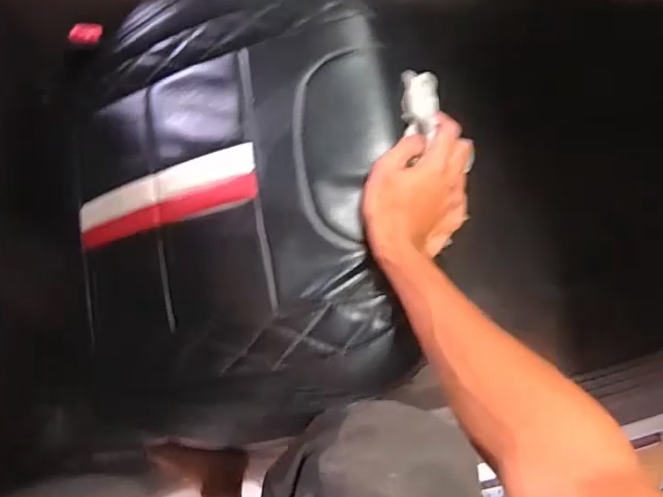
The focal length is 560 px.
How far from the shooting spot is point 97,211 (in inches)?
23.53

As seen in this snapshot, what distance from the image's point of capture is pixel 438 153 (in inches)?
19.96

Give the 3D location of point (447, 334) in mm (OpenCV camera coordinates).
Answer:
(82, 63, 394)

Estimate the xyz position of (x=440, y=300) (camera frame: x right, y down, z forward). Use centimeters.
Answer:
(8.2, 4.0, 41.8)

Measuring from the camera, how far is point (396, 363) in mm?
512

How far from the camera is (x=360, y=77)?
1.786 feet

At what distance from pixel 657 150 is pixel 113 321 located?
0.833 m

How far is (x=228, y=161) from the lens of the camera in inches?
21.63

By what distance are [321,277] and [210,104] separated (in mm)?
217

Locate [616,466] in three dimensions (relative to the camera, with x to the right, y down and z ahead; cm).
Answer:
(14.4, 11.9, 25.1)

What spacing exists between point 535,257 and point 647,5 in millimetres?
437

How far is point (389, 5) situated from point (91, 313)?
521mm

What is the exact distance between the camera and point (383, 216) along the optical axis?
19.40 inches

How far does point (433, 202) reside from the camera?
0.503 m

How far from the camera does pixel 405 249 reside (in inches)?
18.29

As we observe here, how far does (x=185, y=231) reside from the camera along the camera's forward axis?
1.829ft
